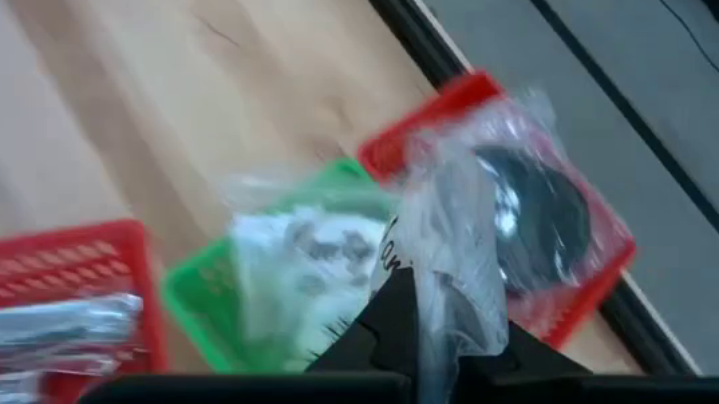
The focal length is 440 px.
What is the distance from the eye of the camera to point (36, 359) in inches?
8.22

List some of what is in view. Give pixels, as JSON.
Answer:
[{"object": "clear packet", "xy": [453, 257]}]

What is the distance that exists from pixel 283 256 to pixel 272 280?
16 millimetres

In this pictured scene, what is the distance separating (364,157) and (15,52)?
22.0 centimetres

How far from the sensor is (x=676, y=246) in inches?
58.21

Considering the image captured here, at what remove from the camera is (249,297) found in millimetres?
215

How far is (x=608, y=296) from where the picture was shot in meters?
0.297

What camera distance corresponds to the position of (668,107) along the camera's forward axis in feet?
5.723

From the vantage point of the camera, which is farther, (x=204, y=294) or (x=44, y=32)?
(x=44, y=32)

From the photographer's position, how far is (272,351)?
22.7 cm

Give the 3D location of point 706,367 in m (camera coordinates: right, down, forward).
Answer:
(1.121, 0.534, 1.326)

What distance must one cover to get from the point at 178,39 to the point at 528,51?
1.627m

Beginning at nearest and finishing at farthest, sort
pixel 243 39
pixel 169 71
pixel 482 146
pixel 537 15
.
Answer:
1. pixel 482 146
2. pixel 169 71
3. pixel 243 39
4. pixel 537 15

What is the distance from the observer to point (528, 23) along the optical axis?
1.712 meters

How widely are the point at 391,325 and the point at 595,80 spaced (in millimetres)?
1934

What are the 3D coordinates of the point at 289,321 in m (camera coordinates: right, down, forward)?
(-0.035, 0.061, 0.220)

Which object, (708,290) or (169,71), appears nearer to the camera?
(169,71)

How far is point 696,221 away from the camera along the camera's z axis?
154.8 centimetres
